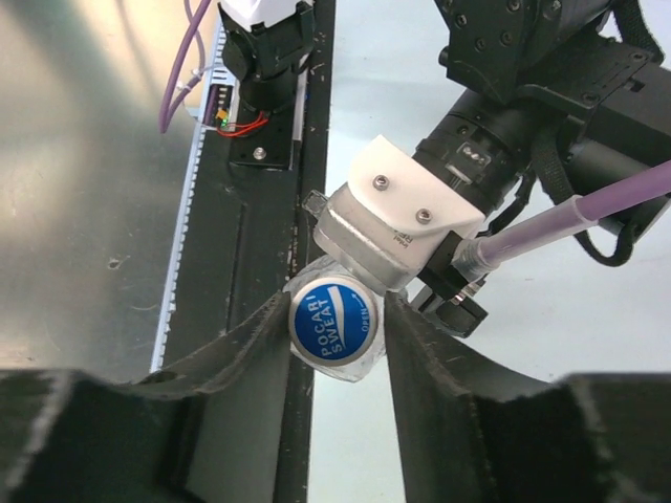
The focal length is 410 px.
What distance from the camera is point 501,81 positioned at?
0.184m

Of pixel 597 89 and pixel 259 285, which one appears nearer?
pixel 597 89

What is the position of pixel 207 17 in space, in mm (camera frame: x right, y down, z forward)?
(-181, -325, 568)

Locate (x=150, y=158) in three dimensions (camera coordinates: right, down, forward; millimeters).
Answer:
(-221, -107, 483)

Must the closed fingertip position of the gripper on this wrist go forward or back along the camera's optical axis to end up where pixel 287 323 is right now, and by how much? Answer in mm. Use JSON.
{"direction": "back", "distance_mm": 21}

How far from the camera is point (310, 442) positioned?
1.279ft

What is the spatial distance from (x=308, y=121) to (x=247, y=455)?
0.493 m

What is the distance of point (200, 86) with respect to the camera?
52.8 cm

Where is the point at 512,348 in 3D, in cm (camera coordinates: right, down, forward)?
(18.9, 10.7, 43.0)

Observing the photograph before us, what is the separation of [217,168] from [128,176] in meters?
0.103

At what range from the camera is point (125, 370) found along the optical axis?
15.66 inches

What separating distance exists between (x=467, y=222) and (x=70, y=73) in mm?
586

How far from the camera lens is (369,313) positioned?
130 mm

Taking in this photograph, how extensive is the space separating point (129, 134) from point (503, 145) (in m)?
0.450

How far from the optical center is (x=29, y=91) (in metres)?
0.508

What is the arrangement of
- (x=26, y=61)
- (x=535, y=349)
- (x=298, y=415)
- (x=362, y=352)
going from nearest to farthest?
(x=362, y=352)
(x=298, y=415)
(x=535, y=349)
(x=26, y=61)

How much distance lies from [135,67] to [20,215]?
23.5cm

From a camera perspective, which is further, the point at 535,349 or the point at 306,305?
the point at 535,349

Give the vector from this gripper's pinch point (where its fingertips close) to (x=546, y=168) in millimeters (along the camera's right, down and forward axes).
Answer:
(106, -57, 51)

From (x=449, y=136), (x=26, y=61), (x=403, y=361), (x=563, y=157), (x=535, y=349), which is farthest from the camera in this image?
(x=26, y=61)

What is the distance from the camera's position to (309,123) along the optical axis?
524mm

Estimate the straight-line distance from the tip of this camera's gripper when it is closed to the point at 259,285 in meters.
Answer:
0.298

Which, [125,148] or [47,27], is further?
[47,27]

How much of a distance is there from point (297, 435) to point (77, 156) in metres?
0.405

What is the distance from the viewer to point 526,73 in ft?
0.600

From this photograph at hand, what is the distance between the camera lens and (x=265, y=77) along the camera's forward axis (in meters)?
0.412

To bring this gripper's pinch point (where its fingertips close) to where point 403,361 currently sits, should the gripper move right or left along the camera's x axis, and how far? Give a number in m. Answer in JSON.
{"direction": "right", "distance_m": 0.018}
